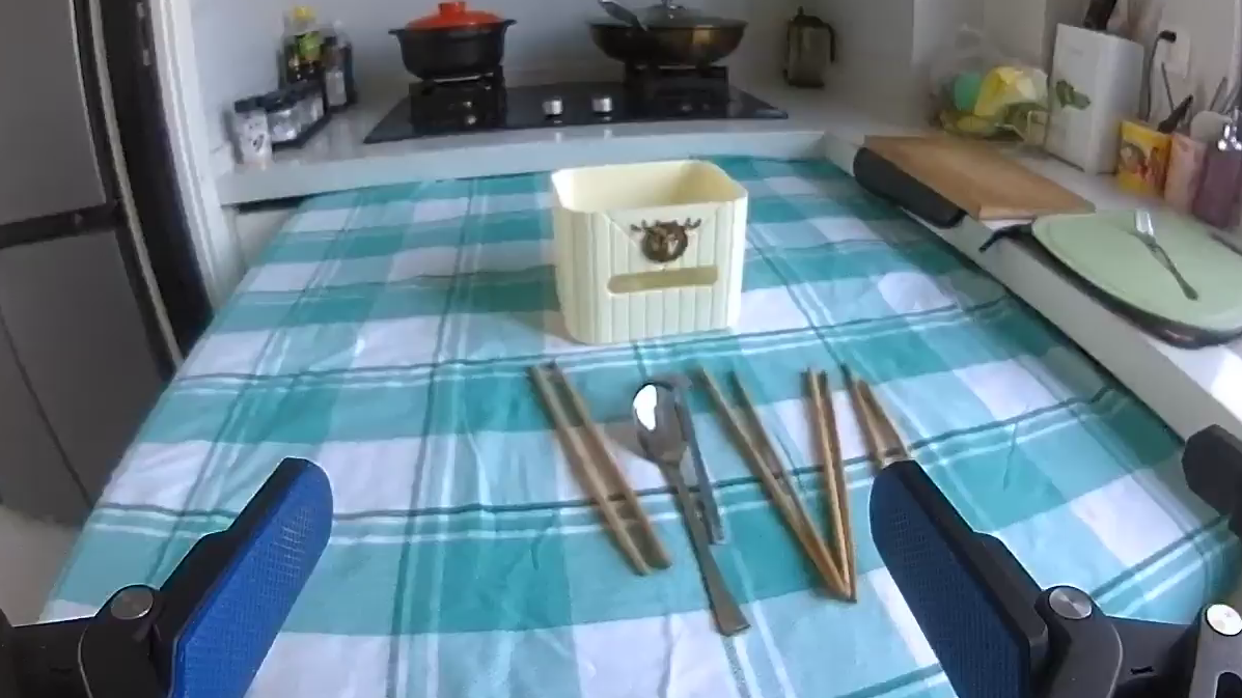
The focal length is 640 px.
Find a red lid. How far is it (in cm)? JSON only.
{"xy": [450, 14], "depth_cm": 112.2}
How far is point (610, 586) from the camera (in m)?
0.330
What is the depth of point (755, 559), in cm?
34.1
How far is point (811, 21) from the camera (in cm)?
134.8
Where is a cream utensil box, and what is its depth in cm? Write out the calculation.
Pixel: (646, 239)
Edges: (555, 258), (744, 244)
Apparent size = √((744 − 555)² + (258 − 244)²) = 190 px
Actual size ≈ 16.2 cm
Distance from the camera = focal length × actual size / apparent size = 640 × 16.2 / 190 = 54.6 cm
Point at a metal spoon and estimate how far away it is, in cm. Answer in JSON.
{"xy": [1142, 220], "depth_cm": 57.5}
